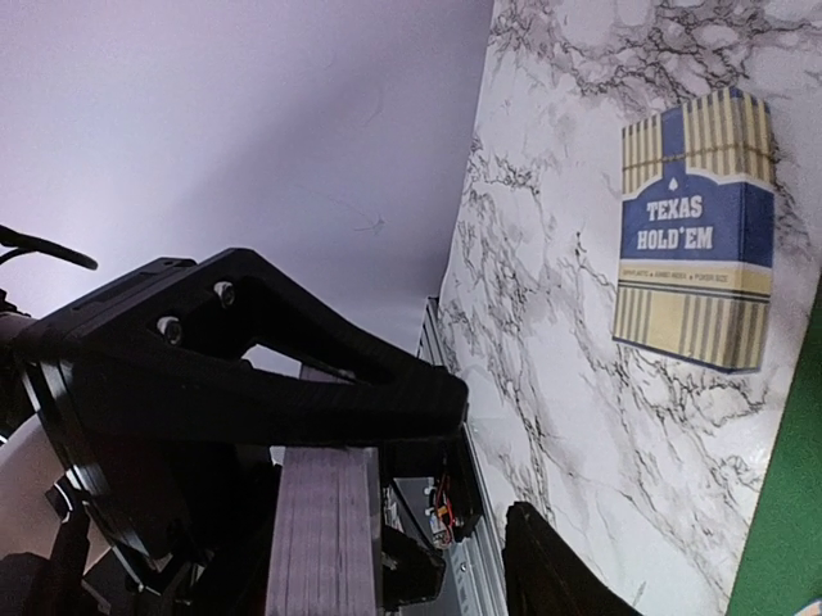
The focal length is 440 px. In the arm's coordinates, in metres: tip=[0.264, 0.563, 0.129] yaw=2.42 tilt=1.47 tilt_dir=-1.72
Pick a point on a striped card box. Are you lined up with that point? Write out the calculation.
Striped card box: at (698, 161)
Spot straight below the gripper: (405, 528)
Error right in the image ≈ 0.046 m
Error up in the image ≈ 0.098 m
Image right, in the arm's axes = (cos(yaw), sin(yaw)) = (cos(2.42), sin(2.42)) = (-0.751, 0.661)
Image up, in the arm's axes = (-sin(yaw), cos(yaw)) = (-0.661, -0.751)
Move = error right · image right + error up · image up = 0.046 · (-0.751, 0.661) + 0.098 · (-0.661, -0.751) = (-0.099, -0.043) m
Target = tip + move = (0.264, 0.563) + (-0.099, -0.043) = (0.165, 0.520) m
Length of the move = √((-0.099)² + (-0.043)²) = 0.108 m
Lined up (within 0.02 m)? 0.108 ≥ 0.02, so no
